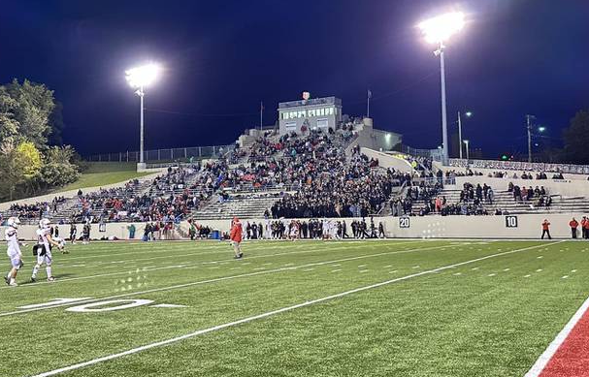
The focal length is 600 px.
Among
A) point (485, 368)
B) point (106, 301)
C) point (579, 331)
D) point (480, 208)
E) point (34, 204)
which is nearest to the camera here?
point (485, 368)

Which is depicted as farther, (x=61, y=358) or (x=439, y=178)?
(x=439, y=178)

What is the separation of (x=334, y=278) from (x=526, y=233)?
27916 millimetres

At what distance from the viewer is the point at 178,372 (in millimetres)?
5756

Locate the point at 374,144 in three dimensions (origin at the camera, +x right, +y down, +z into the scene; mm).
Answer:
(9192, -5043, 69136)

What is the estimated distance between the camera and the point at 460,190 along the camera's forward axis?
151 ft

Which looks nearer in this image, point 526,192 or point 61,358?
point 61,358

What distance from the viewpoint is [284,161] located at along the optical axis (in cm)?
6196

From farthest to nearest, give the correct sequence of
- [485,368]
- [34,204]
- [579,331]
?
[34,204] > [579,331] > [485,368]

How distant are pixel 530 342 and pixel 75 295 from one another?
8.95 m

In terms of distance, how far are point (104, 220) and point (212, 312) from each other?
46.2 metres

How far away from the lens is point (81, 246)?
37.9 m

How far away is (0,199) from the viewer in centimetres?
7203

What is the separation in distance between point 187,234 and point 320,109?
31.2m

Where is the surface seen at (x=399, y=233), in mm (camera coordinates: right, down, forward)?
(7295, 3099, 41814)

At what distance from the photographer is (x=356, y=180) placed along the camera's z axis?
2008 inches

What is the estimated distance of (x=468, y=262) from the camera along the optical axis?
18.9 meters

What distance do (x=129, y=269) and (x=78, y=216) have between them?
40.0 metres

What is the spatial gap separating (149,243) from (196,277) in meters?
25.9

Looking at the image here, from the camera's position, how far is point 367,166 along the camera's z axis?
55.2 meters

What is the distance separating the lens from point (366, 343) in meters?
6.88

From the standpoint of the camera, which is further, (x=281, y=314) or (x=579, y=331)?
(x=281, y=314)

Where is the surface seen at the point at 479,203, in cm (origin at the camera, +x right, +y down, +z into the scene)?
(1310, 103, 4227)
